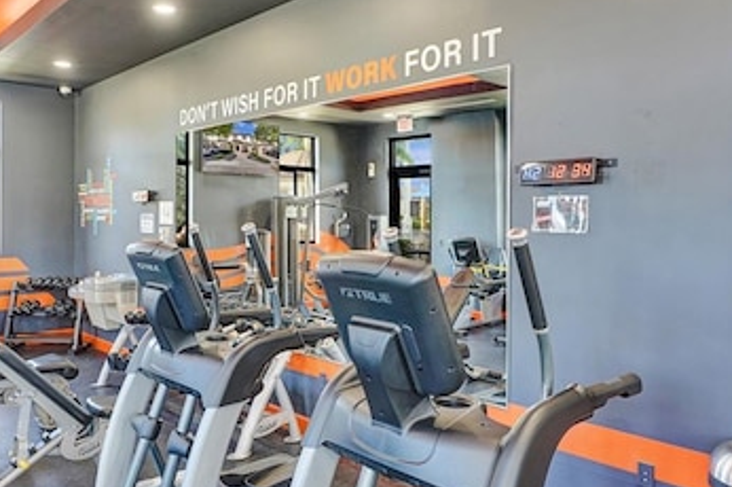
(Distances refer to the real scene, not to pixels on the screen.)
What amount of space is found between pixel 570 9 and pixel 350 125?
165 centimetres

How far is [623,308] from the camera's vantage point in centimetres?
275

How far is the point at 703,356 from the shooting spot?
8.31 ft

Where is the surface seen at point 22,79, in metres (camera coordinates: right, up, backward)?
(-3.75, 1.79, -6.45)

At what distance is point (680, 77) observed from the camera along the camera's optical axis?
2561 mm

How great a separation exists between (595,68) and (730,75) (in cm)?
53

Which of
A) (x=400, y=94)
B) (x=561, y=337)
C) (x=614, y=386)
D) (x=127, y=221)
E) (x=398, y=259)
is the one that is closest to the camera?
(x=398, y=259)

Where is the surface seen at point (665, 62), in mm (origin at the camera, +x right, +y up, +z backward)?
(1204, 735, -2601)

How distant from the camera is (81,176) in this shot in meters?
7.00

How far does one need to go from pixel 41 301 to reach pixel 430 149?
5244 millimetres

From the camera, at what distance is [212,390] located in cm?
208

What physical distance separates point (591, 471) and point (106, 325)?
4401 millimetres

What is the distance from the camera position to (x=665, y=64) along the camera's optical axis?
2601 mm

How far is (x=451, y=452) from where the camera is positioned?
140 centimetres

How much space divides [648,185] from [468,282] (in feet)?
3.83

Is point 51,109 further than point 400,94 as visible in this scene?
Yes

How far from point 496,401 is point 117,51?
4.41 m

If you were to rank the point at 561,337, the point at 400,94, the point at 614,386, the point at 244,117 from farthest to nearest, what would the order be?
the point at 244,117 > the point at 400,94 > the point at 561,337 > the point at 614,386

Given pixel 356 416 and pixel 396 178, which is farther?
pixel 396 178

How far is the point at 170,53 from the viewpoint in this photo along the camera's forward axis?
547 cm

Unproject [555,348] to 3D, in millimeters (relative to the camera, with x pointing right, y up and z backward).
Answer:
(871, -486, -2963)

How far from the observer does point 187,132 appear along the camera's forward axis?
5309mm

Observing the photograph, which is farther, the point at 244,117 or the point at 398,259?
the point at 244,117
